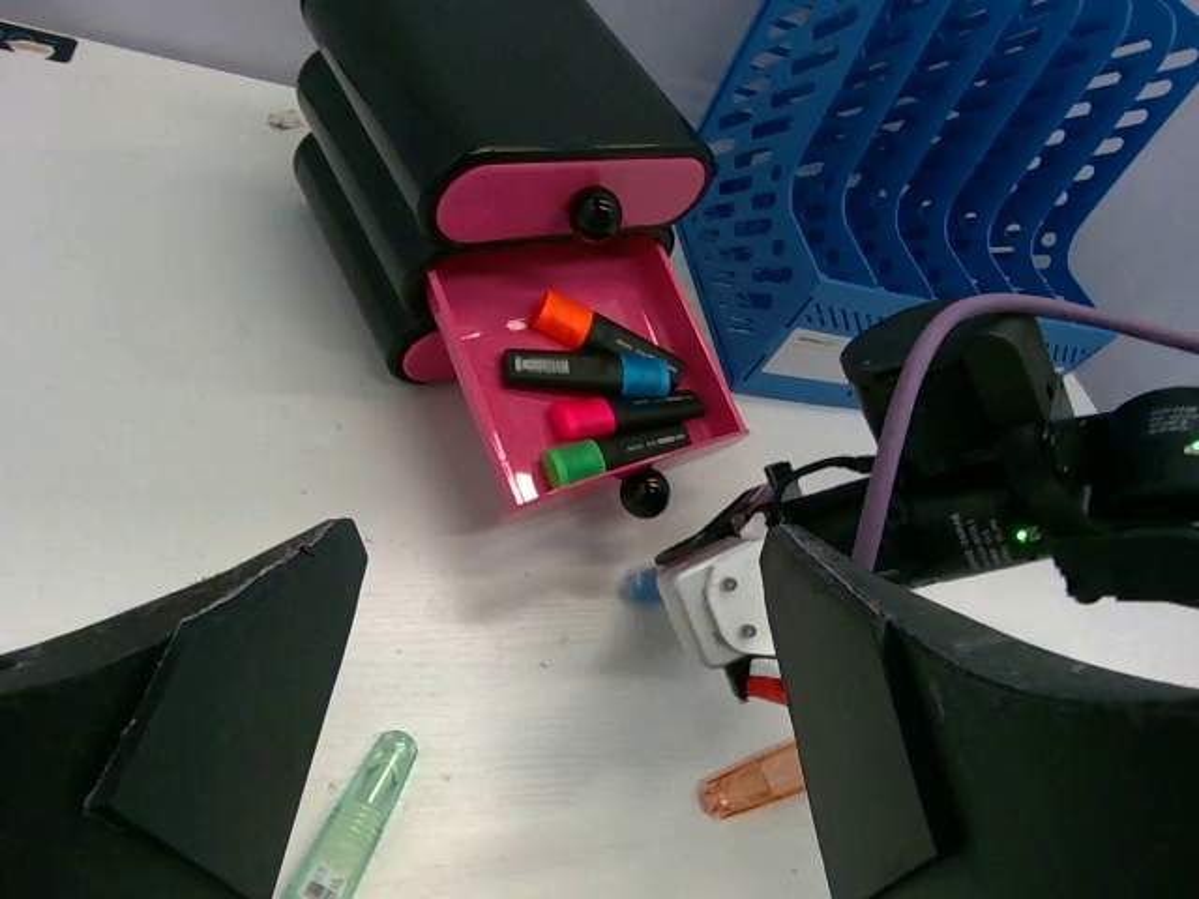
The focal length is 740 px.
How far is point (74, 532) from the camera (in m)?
0.369
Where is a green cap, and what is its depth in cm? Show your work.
Position in the image: (572, 463)
Opposite edges: (545, 472), (600, 453)
Apparent size = sqrt((600 - 545)**2 + (472 - 453)**2) = 58 px
Physical size ~ 3.5 cm
Distance from the camera = focal length * physical size / apparent size = 740 * 3.5 / 58 = 44.7 cm
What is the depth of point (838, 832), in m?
0.106
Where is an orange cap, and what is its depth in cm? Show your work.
Position in the image: (564, 319)
Opposite edges: (541, 309), (587, 332)
Apparent size = sqrt((587 - 541)**2 + (332 - 309)**2) = 51 px
Physical size ~ 3.3 cm
Distance from the camera = focal length * physical size / apparent size = 740 * 3.3 / 51 = 47.9 cm
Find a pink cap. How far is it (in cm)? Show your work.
Position in the image: (581, 420)
Opposite edges: (551, 424), (613, 413)
Apparent size = sqrt((613 - 551)**2 + (424 - 413)**2) = 63 px
Physical size ~ 3.8 cm
Distance from the camera = focal length * physical size / apparent size = 740 * 3.8 / 63 = 44.6 cm
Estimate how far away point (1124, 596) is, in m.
0.270
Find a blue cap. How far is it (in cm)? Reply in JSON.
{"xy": [647, 375], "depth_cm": 46.2}
